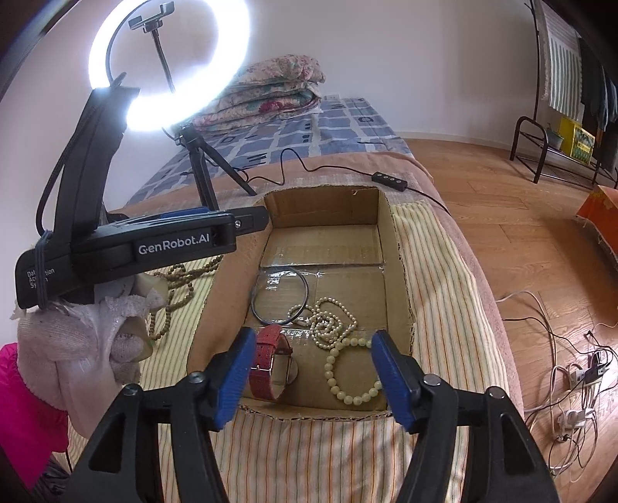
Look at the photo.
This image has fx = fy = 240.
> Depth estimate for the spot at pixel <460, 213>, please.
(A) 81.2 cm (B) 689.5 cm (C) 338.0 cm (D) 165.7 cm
A
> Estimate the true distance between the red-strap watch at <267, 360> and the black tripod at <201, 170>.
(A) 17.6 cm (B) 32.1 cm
B
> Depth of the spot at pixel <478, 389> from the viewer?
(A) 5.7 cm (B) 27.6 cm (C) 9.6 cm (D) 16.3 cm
D
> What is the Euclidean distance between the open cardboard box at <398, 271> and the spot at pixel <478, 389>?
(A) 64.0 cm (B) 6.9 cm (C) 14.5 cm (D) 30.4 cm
C
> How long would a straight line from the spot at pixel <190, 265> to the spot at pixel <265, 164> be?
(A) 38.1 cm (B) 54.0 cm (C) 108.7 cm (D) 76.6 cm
A
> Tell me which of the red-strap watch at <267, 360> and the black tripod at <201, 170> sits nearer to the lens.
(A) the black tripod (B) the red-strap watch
B
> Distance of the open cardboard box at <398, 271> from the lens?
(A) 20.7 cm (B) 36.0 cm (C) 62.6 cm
A
